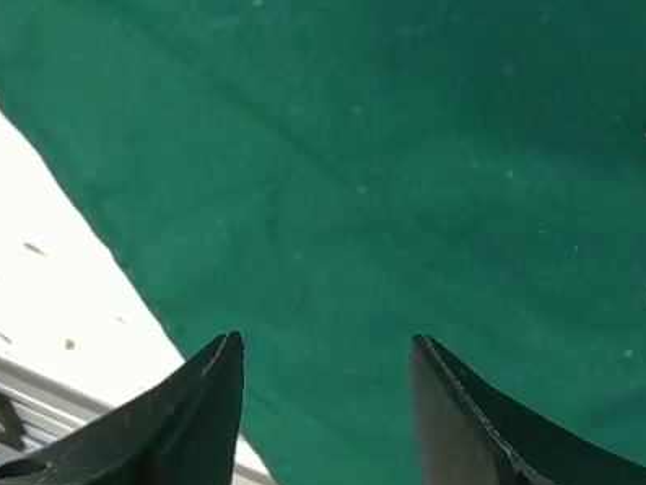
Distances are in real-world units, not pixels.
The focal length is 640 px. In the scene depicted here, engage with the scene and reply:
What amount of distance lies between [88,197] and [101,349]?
0.404 feet

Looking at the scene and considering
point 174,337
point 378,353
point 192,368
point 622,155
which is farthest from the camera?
point 174,337

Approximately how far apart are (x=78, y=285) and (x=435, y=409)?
0.262 m

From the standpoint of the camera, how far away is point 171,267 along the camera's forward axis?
276mm

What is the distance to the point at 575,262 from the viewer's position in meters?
0.190

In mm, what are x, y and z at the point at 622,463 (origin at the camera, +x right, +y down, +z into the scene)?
(35, 26, 73)

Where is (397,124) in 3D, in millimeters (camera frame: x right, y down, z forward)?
(22, -34, 188)

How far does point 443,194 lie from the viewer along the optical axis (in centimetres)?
19.6

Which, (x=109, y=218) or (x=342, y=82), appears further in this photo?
(x=109, y=218)

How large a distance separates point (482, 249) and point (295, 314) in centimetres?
8.9

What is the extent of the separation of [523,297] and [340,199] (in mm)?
67

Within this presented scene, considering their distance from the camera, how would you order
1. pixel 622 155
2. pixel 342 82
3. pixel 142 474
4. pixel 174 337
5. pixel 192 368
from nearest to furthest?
pixel 142 474
pixel 192 368
pixel 622 155
pixel 342 82
pixel 174 337

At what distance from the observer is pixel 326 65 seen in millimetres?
186

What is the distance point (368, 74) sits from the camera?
0.182m

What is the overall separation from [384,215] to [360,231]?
0.012 metres

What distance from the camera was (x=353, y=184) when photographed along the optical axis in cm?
20.8

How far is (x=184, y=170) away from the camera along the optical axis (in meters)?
0.236

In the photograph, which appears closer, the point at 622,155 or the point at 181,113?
the point at 622,155

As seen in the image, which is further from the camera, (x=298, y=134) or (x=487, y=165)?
(x=298, y=134)

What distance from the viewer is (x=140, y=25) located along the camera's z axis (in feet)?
0.672

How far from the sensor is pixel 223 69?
202 millimetres

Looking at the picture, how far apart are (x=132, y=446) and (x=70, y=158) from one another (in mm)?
206

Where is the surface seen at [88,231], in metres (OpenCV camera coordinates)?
(-0.107, -0.005, 0.295)
